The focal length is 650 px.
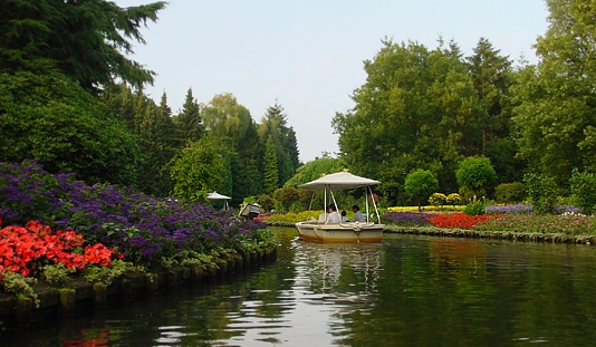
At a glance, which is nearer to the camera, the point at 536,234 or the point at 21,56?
the point at 21,56

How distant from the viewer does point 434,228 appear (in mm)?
29232

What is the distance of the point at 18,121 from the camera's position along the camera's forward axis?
42.5 feet

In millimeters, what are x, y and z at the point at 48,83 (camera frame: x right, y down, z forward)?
(-5848, -2119, 15295)

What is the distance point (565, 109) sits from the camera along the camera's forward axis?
32886mm

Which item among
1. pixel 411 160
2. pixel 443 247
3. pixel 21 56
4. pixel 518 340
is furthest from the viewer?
pixel 411 160

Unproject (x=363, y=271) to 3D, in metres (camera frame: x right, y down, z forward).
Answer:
(1.29, 1.94, 12.89)

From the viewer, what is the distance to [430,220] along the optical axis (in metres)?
31.3

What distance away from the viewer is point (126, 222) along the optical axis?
9991 mm

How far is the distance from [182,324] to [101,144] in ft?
25.3

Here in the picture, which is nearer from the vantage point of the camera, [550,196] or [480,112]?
[550,196]

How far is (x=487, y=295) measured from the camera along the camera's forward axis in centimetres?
945

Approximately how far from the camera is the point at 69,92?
1558 cm

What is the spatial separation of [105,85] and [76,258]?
14.0m

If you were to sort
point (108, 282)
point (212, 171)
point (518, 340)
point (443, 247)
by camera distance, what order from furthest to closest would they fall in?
point (212, 171) > point (443, 247) > point (108, 282) > point (518, 340)

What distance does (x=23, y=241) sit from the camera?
7.77 metres

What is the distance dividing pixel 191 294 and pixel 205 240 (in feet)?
9.28

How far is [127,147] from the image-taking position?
15.5m

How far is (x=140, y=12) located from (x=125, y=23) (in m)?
0.60

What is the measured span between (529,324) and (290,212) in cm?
4181

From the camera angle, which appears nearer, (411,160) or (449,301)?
(449,301)

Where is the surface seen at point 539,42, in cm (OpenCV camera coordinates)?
(1318, -712, 3589)

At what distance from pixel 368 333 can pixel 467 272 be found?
6.38 m
